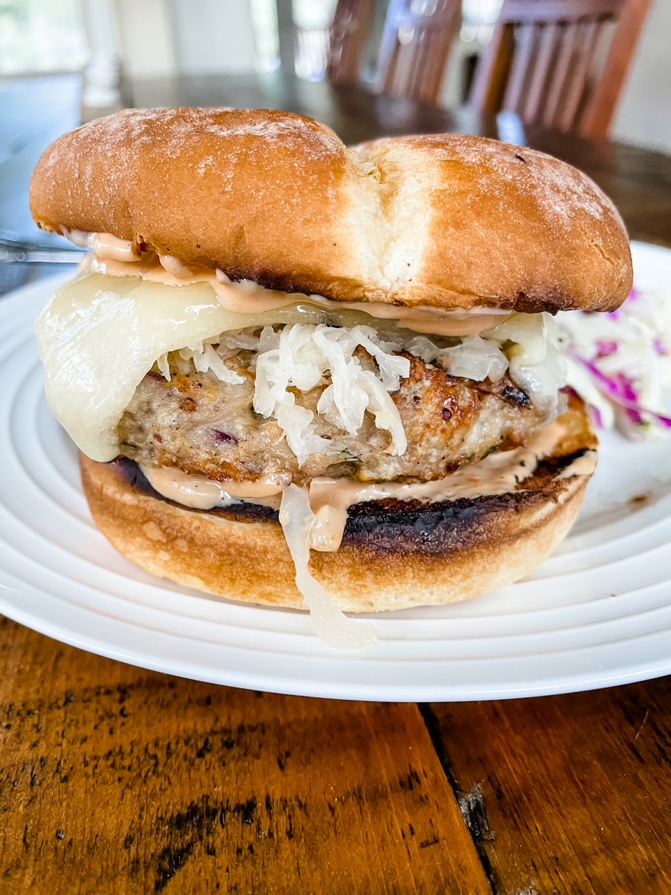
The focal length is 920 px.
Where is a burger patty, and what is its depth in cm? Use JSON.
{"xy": [262, 445], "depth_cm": 18.4}
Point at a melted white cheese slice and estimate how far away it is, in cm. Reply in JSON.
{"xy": [127, 345], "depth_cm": 17.8}
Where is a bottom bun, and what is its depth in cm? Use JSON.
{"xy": [367, 548], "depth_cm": 17.9}
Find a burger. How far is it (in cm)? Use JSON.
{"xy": [321, 354], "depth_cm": 17.6}
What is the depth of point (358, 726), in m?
0.163
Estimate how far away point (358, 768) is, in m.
0.155
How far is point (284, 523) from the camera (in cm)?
17.8
